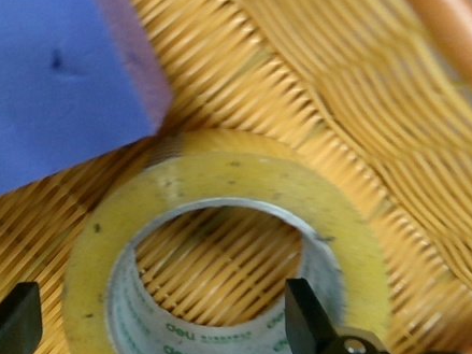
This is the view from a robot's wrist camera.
Say right or left: where are the gripper jaws relative to the yellow woven tray at 292,37 in the photo?
Answer: Left.
Which way across the photo must the tape at 130,345 be dragged so that it reaches the yellow woven tray at 292,37? Answer right or left.
Answer: Right.
In the image, should the tape at 130,345 move up or down to reach the yellow woven tray at 292,37?
Answer: Up.
